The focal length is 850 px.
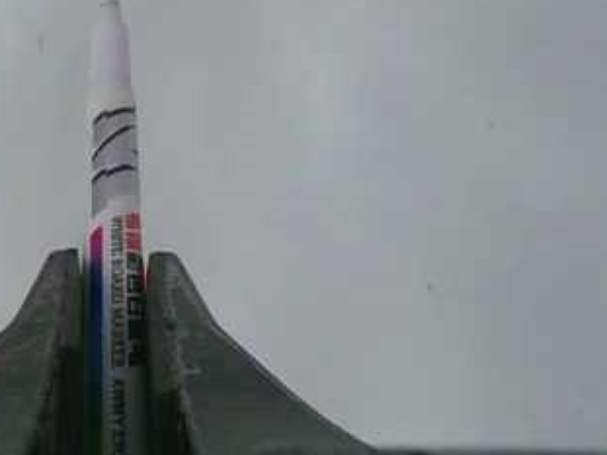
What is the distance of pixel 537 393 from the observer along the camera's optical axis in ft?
1.095

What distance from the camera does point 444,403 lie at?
13.52 inches

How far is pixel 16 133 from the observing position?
0.964 ft

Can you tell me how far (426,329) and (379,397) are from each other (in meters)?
0.041

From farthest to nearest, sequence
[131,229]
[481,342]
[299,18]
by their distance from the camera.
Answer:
[481,342] > [299,18] > [131,229]

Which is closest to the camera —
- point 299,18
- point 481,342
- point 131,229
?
point 131,229

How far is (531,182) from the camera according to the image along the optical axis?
0.280 meters

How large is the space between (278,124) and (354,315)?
3.29 inches

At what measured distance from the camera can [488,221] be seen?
291 millimetres

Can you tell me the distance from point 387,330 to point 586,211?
0.273ft

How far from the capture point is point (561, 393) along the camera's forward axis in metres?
0.332

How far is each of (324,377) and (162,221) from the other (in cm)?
9.1

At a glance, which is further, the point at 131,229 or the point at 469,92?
the point at 469,92

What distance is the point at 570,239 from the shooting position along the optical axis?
291 mm

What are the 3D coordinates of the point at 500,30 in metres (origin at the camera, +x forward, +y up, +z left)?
(0.250, 0.057, -0.055)

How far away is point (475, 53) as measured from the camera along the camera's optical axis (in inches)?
10.06

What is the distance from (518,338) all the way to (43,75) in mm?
190

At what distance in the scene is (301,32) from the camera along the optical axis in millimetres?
258

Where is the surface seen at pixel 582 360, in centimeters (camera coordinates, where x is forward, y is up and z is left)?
(32.1, -4.5, -9.5)

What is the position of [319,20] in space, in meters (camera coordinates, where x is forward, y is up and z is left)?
(0.255, 0.062, -0.004)

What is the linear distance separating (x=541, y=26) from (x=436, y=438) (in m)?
0.176

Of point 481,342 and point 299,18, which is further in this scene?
point 481,342
